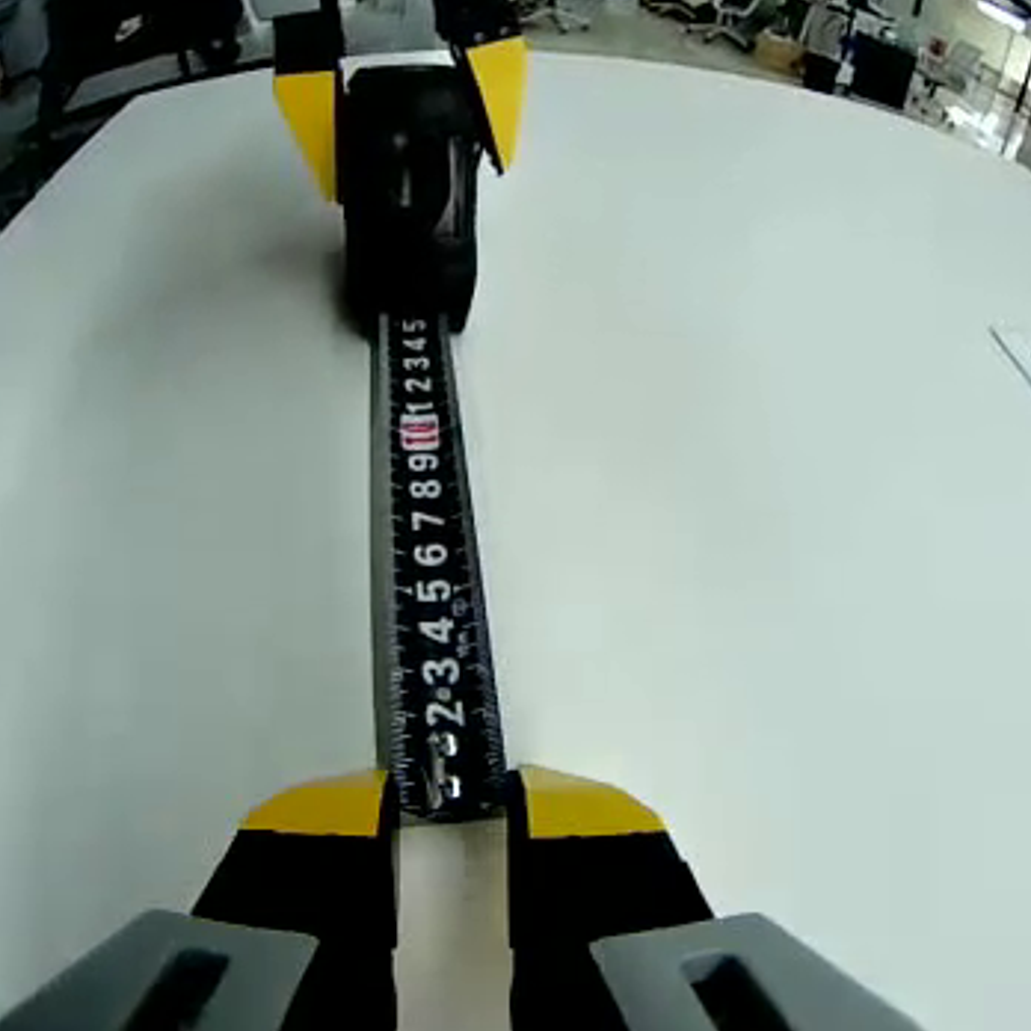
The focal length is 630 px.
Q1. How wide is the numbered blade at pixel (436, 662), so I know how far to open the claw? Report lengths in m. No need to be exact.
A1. 0.02m.

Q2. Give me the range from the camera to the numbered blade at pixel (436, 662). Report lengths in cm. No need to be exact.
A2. 13cm.

